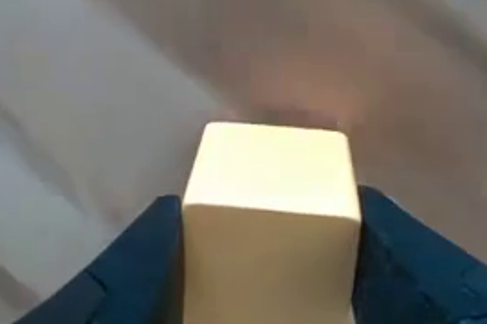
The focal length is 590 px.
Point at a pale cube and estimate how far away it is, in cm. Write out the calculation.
Pixel: (273, 225)
Endpoints: (184, 227), (358, 241)
Span in pixels = sqrt((358 - 184)**2 + (241 - 227)**2) = 175 px
Real span ~ 2.8 cm
Distance = focal length * real span / span in pixels = 590 * 2.8 / 175 = 9.4 cm
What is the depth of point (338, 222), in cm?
9.0
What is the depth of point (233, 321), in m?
0.100
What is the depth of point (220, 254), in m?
0.095
